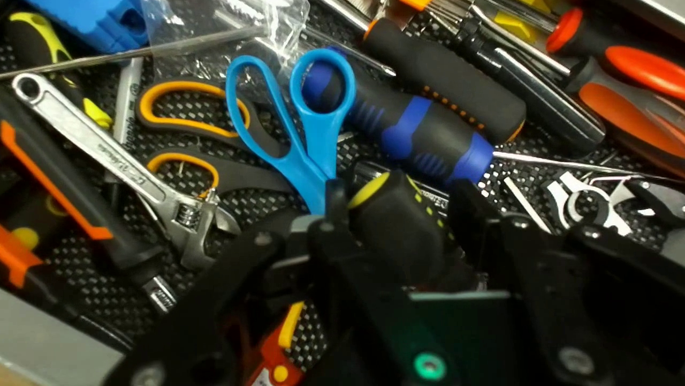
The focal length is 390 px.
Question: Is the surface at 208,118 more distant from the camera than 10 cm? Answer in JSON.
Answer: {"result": true}

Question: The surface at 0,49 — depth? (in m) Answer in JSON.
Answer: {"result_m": 0.294}

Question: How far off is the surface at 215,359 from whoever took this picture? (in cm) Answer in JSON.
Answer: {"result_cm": 7.6}

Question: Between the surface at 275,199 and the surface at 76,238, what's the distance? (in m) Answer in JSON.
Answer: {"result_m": 0.149}

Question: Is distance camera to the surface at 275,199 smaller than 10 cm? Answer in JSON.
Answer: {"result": false}

